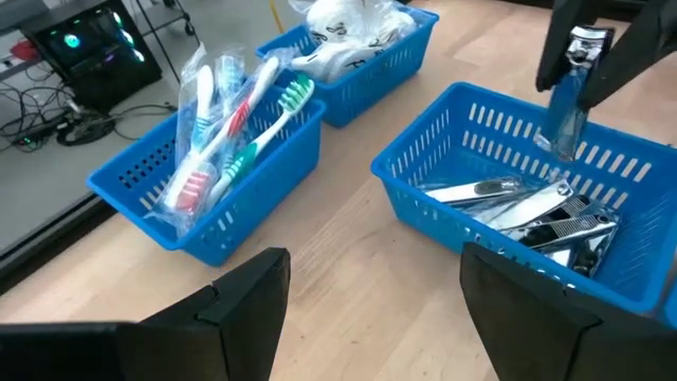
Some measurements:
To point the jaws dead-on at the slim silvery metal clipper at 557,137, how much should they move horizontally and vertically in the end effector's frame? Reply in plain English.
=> Move the gripper 3.8 inches to the right and 1.0 inches up.
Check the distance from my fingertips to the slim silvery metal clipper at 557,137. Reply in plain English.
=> 4.8 inches in a straight line.
